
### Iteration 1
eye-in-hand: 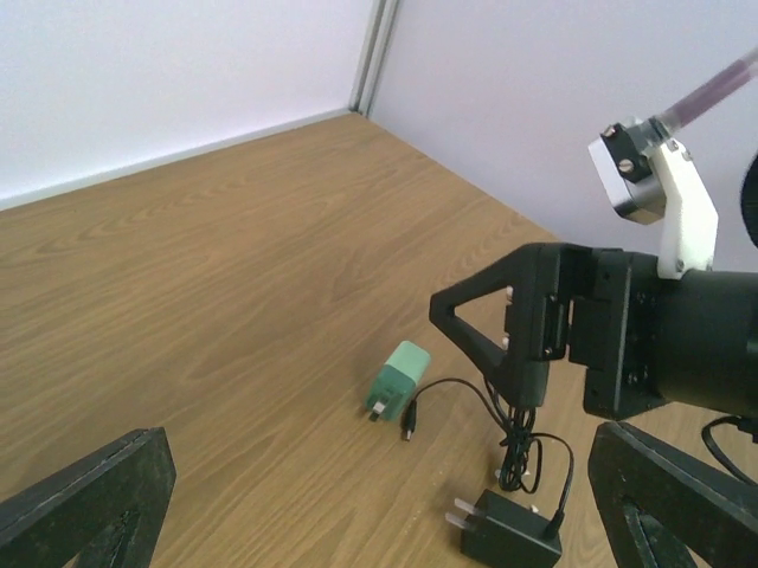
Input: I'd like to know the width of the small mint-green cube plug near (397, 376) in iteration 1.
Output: 2.7 centimetres.
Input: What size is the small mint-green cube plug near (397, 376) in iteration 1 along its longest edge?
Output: 5.8 centimetres.

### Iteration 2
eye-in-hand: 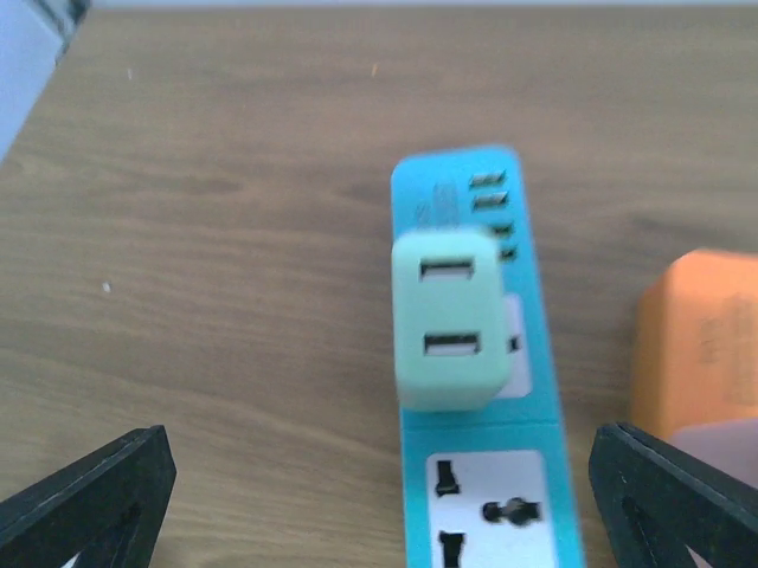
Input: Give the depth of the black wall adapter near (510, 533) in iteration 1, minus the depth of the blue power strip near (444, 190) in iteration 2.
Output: 9.2 centimetres.
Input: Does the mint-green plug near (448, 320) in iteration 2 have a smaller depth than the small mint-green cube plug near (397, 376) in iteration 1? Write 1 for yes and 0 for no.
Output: 1
